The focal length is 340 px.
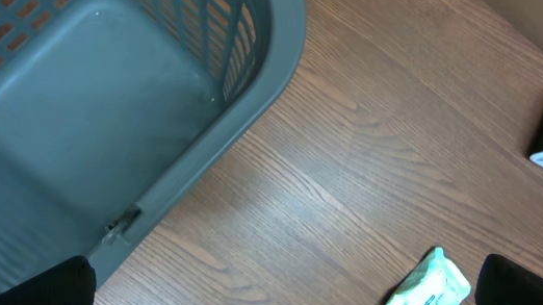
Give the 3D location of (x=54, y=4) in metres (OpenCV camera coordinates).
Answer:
(-0.259, -0.177, 0.405)

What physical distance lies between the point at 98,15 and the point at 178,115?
0.546ft

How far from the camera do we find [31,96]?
16.92 inches

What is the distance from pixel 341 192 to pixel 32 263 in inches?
15.99

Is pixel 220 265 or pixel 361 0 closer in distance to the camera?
pixel 220 265

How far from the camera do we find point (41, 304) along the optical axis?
0.240 ft

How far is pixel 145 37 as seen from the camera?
0.449m

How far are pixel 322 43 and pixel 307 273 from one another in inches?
12.61

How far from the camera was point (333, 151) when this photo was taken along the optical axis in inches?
18.52

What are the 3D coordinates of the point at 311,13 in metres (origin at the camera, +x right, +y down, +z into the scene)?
(0.057, -0.198, 0.481)

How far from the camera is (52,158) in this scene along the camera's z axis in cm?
42.8

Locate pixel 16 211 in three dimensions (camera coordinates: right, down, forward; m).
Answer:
(-0.318, 0.074, 0.418)

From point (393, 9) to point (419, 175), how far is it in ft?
0.802

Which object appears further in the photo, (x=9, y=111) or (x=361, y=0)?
(x=361, y=0)

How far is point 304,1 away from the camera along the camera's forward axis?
183 millimetres

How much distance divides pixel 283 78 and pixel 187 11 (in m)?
0.190

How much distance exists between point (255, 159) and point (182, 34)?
180 mm

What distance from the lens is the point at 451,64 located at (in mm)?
498

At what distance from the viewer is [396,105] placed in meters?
0.485

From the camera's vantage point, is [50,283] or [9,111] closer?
[50,283]

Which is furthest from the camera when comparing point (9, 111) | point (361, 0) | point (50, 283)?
point (361, 0)

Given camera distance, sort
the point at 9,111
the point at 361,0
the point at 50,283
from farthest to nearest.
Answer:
the point at 361,0
the point at 9,111
the point at 50,283

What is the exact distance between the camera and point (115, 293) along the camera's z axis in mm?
430
